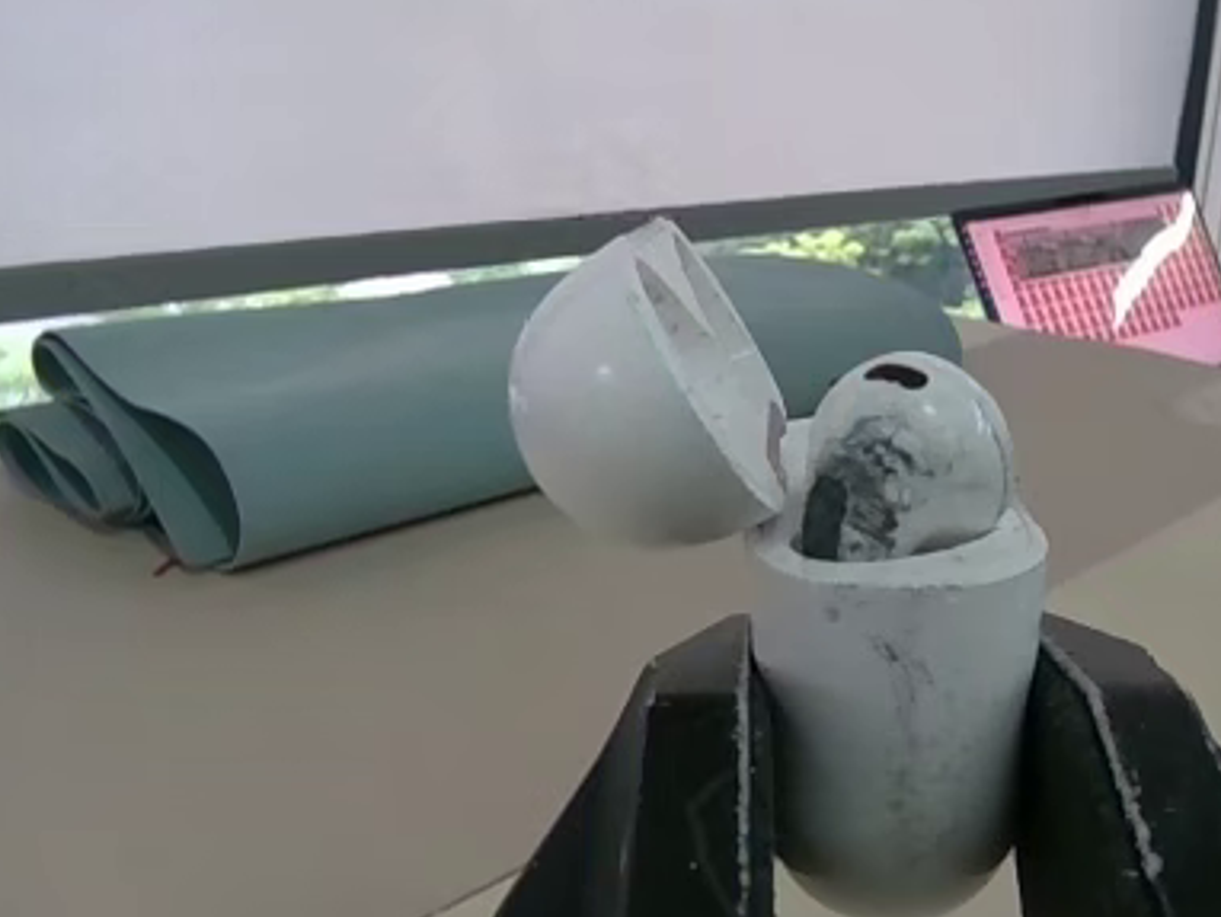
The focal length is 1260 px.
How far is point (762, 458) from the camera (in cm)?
8.3
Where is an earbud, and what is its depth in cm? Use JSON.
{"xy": [906, 464], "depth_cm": 8.1}
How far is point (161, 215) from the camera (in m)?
0.706
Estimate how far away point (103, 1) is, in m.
0.655
